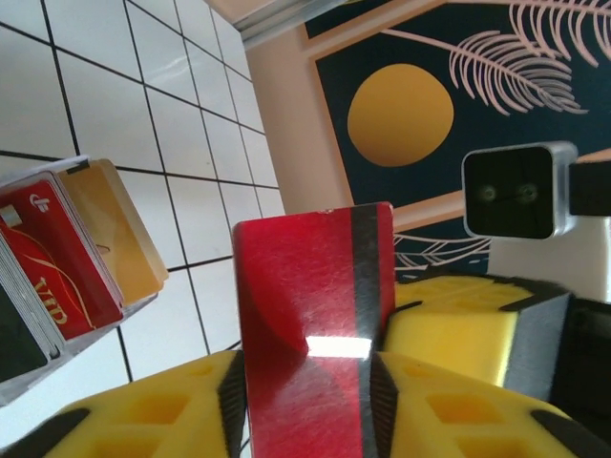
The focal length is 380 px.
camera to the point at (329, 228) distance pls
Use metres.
0.098 m
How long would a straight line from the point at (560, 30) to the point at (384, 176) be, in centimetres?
34.2 cm
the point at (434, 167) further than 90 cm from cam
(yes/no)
no
